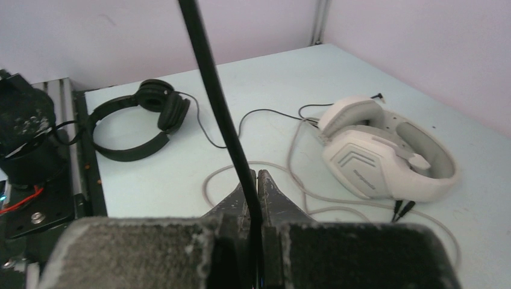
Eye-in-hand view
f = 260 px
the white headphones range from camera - 12.9 inches
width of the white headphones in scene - 7.6 inches
